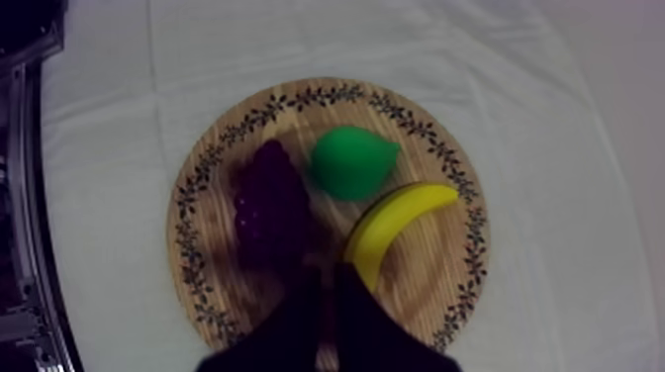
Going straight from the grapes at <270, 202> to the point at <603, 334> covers 42.0 centimetres.
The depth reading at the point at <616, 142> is 42.2 centimetres.
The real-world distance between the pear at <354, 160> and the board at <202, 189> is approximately 14.0 centimetres.
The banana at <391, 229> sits 32.3 centimetres from the camera.
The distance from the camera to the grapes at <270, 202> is 30.1 centimetres.
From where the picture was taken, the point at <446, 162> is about 37.0 centimetres away.
